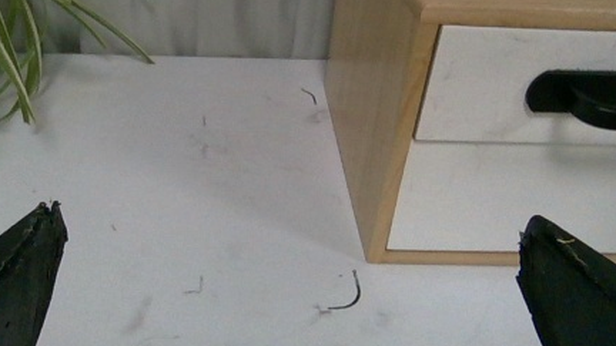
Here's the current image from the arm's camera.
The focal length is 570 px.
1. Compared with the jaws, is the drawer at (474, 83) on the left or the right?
right
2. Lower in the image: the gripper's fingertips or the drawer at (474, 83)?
the gripper's fingertips
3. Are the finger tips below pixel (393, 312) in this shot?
nope
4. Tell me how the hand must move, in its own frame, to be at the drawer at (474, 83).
right by 13.5 centimeters / down by 9.6 centimeters / forward by 21.7 centimeters
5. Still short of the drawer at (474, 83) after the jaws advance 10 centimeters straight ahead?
yep
